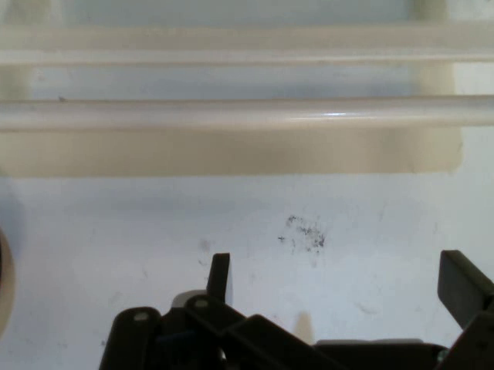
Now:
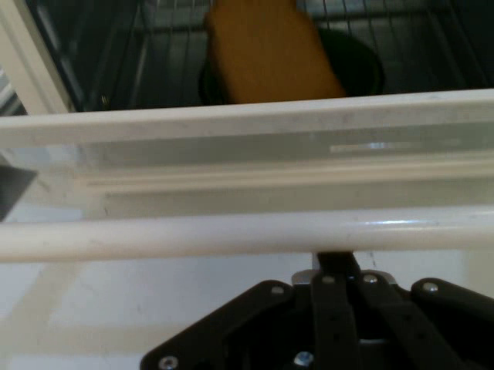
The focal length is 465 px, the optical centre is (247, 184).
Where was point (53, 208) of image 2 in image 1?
out of view
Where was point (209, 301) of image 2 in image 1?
[160, 21]
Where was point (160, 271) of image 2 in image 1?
out of view
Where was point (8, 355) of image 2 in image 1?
out of view
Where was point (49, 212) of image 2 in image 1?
out of view
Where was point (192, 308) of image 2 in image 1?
[144, 26]
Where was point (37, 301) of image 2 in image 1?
out of view
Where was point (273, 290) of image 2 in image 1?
on the gripper
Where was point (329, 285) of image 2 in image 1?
on the gripper
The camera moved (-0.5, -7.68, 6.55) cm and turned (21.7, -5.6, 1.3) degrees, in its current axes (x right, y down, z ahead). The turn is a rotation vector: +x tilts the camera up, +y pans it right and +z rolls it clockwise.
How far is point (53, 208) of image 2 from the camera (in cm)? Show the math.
Same point in image 1: out of view, so can't triangulate
Estimated depth ≈ 48.1 cm
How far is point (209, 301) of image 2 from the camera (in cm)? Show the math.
Same point in image 1: (160, 21)
Lens distortion: small
With the camera's turn undone = (160, 21) rotated by (-21.7, 5.6, -1.3) degrees = (209, 206)
Parallax in y = 206 − 301 = -95 px
Pixels from centre = 206 − 184 = 22 px
Depth = (focal length × move down − pixels from centre × move ahead) ÷ parallax = (465 × (-7.68) − 22 × 6.55) ÷ (-95) = (-3571.2 − 144.1) ÷ (-95) = -3715.3 ÷ (-95) = 39.1 cm
